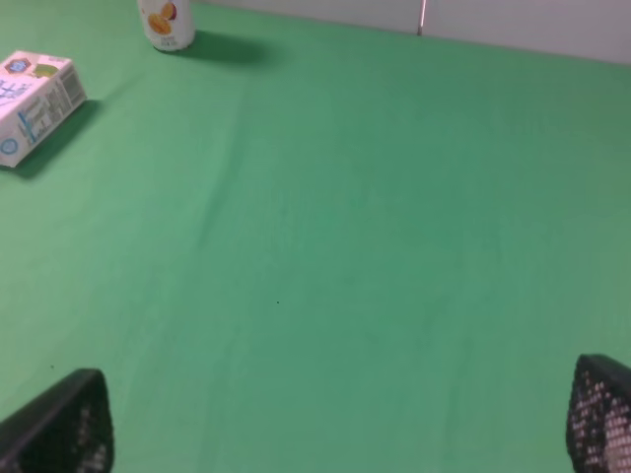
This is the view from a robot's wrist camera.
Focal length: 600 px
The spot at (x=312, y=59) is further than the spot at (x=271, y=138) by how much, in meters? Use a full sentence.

The range offset of the spot at (x=312, y=59) beyond the spot at (x=271, y=138) is 0.089 m.

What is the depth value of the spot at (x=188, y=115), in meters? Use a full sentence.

The camera is separated from the spot at (x=188, y=115) by 0.583 m.

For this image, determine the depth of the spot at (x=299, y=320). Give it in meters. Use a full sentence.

The spot at (x=299, y=320) lies at roughly 0.430 m from the camera.

